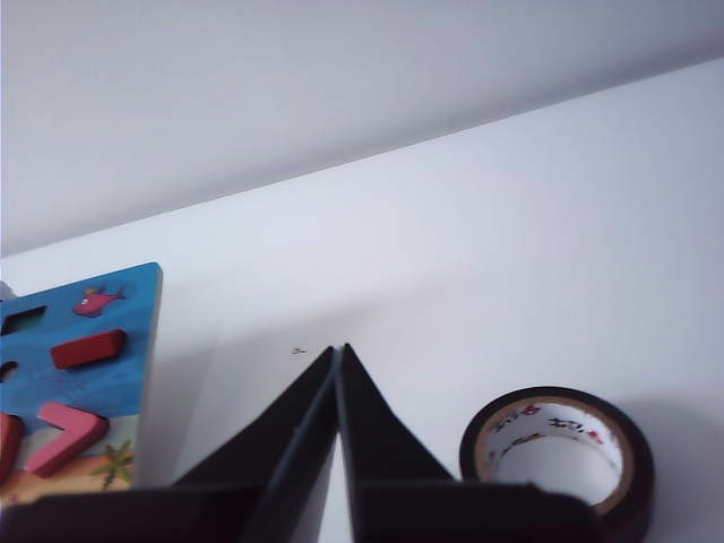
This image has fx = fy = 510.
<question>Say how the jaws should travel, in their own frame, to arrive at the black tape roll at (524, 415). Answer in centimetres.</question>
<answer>right 7.0 centimetres / down 7.8 centimetres / forward 8.7 centimetres</answer>
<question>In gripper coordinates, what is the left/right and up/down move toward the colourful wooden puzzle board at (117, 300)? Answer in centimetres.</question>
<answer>left 13.5 centimetres / down 8.4 centimetres</answer>
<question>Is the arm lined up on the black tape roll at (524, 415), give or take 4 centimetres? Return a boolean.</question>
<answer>false</answer>
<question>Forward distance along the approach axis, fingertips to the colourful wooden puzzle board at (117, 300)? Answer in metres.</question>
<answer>~0.172 metres</answer>
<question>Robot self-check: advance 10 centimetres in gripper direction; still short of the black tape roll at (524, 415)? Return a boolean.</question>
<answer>false</answer>
